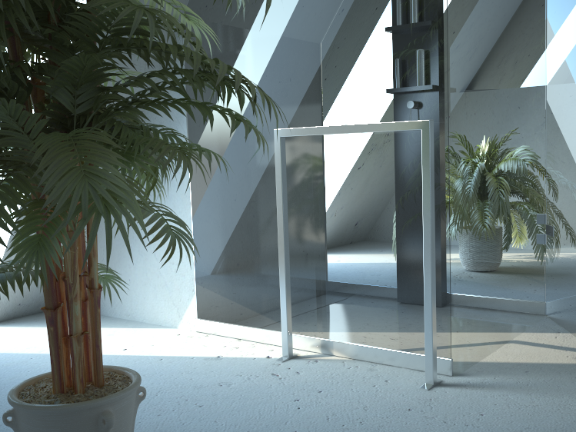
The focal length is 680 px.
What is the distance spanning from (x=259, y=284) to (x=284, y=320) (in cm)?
28

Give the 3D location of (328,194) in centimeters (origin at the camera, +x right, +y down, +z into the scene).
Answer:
(15, -8, 253)

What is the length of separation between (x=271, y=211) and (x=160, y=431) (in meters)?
1.04

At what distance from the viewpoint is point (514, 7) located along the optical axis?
303 cm

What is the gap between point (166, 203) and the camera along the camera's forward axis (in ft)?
10.1

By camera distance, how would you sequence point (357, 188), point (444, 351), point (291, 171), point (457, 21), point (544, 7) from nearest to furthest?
1. point (444, 351)
2. point (357, 188)
3. point (291, 171)
4. point (544, 7)
5. point (457, 21)

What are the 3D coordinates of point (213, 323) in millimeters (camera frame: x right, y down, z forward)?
(-321, 464, 2968)

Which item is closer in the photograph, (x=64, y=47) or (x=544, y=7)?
(x=64, y=47)

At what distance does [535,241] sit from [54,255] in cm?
235

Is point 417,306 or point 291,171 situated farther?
point 291,171

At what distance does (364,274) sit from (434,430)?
74cm

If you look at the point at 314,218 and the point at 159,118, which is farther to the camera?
the point at 159,118

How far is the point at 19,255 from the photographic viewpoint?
4.30 feet

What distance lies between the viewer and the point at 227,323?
9.59 ft

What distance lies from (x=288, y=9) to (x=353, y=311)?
1155 mm

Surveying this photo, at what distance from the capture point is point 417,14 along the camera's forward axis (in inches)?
88.4

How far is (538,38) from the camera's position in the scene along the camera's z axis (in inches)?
117

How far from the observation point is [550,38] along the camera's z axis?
2905 mm

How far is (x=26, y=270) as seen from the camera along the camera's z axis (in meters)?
1.31

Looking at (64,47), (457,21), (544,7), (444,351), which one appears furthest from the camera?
(457,21)

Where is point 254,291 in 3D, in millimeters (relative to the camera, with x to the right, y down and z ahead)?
(-138, 312, 2811)

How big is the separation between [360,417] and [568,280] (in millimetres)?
1267

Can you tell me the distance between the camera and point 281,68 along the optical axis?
103 inches
